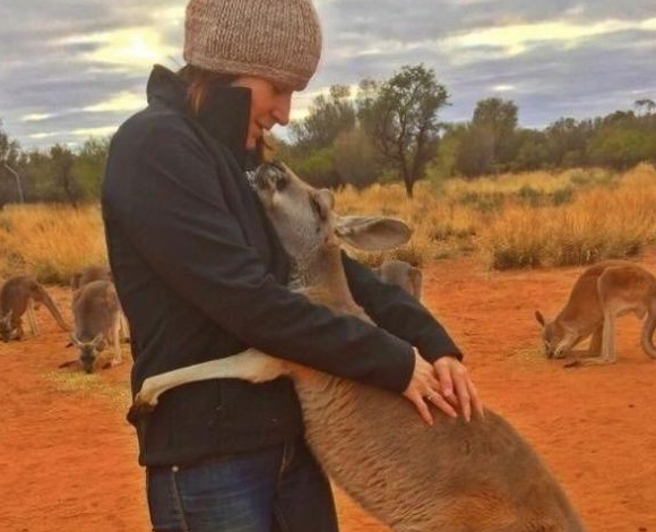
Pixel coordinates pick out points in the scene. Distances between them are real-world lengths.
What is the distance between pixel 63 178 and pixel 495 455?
139 feet

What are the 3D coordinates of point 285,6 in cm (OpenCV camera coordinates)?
(-11, -69, 276)

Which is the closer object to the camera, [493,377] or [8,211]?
[493,377]

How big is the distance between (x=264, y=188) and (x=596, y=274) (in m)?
8.23

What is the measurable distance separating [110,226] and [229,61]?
528 millimetres

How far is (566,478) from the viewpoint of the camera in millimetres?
7043

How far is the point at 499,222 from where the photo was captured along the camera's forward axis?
19851mm

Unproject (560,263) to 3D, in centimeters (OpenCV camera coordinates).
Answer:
(405, -5, 1797)

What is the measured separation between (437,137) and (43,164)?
17.6 m

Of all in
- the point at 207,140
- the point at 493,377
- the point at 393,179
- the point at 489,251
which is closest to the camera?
the point at 207,140

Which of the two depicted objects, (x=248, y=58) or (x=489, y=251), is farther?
(x=489, y=251)

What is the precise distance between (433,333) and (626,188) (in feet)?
88.5

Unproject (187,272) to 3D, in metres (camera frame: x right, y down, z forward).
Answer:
(-0.34, 0.01, 2.49)

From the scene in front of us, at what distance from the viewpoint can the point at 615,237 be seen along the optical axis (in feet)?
60.0

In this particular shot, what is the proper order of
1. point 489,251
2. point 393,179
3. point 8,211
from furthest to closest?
1. point 393,179
2. point 8,211
3. point 489,251

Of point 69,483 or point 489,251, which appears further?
point 489,251

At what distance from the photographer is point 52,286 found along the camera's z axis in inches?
771

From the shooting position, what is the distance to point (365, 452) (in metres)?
3.07

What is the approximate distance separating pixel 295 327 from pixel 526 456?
3.40 feet

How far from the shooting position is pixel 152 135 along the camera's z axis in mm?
2526

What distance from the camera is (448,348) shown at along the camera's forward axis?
3.08 m

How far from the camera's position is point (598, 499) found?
664cm

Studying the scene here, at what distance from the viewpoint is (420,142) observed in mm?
38365
